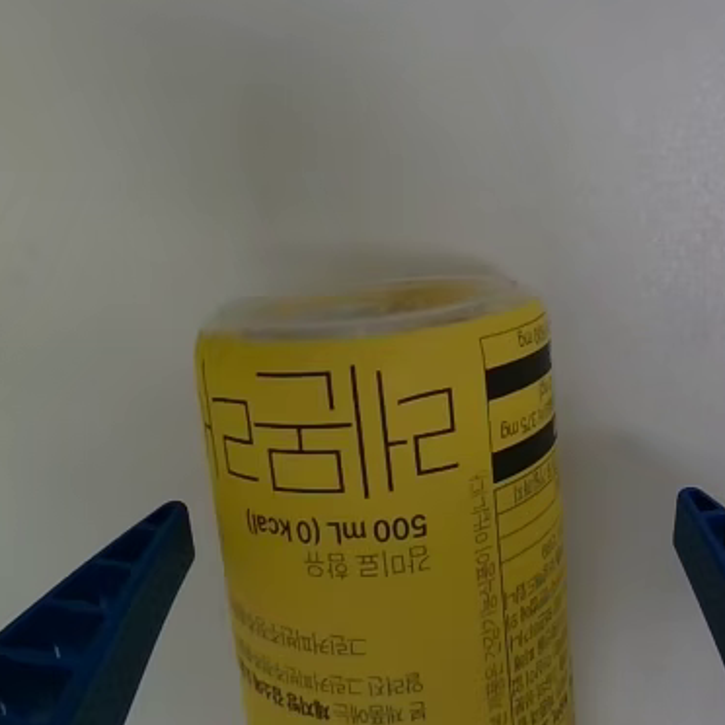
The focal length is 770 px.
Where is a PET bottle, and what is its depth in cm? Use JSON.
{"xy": [394, 589], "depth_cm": 11.5}
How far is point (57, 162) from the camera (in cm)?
18.2
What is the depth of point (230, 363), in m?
0.12
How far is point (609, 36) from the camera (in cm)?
15.7
